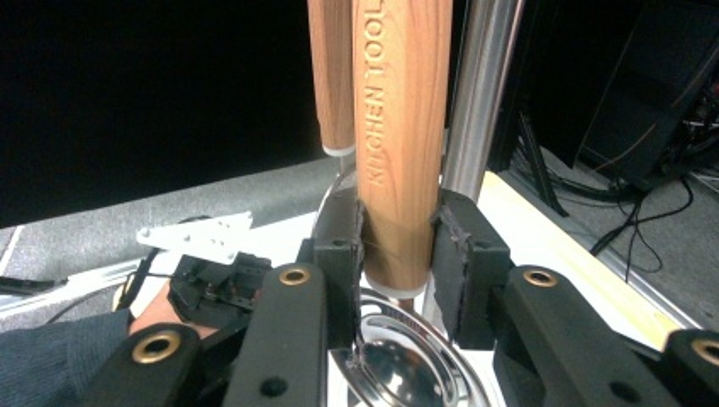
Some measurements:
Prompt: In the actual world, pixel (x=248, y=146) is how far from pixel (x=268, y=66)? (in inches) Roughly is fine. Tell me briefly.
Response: The segment joining pixel (x=248, y=146) and pixel (x=268, y=66) has a length of 11 inches.

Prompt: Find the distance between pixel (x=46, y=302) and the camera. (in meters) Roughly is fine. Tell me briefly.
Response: The estimated depth of pixel (x=46, y=302) from the camera is 1.15 meters.

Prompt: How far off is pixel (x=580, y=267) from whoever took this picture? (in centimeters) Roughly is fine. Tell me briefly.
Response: Looking through the camera, pixel (x=580, y=267) is about 46 centimeters away.

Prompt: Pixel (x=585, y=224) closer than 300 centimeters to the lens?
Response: yes

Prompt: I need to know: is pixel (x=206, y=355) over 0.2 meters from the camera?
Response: no

